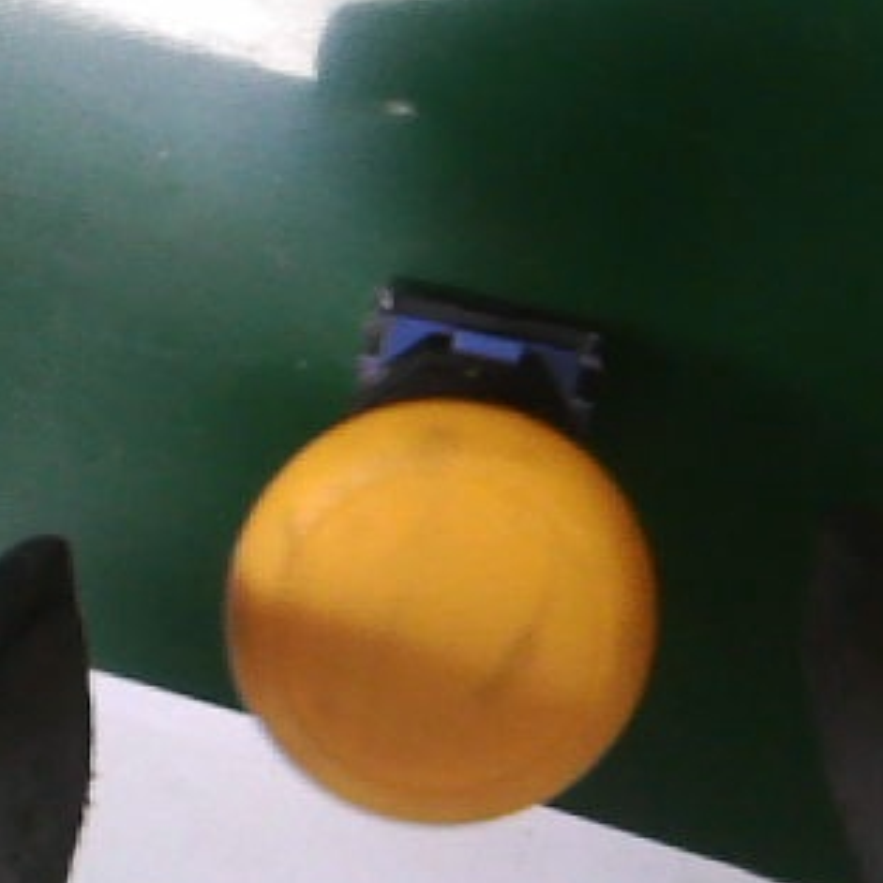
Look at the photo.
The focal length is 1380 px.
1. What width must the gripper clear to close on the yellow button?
About 3.7 cm.
